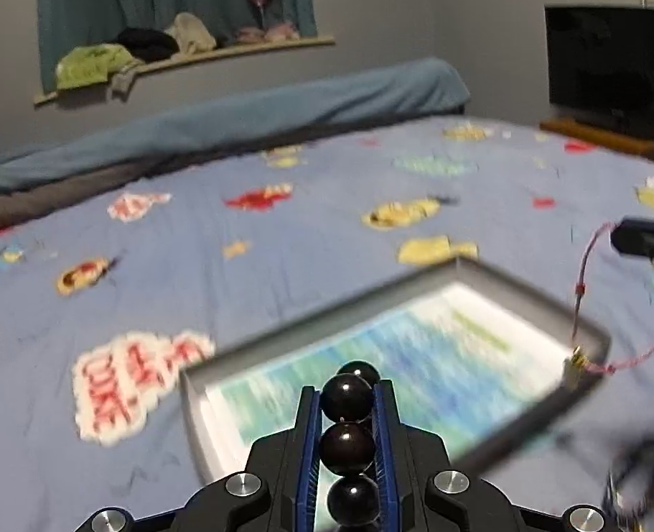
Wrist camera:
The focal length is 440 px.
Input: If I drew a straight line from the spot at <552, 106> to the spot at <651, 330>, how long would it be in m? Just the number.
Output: 1.74
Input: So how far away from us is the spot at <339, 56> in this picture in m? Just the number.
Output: 2.29
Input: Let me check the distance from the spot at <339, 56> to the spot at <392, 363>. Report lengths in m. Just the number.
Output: 2.31
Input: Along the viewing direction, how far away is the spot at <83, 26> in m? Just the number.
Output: 1.98
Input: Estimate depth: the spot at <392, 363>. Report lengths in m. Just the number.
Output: 0.36
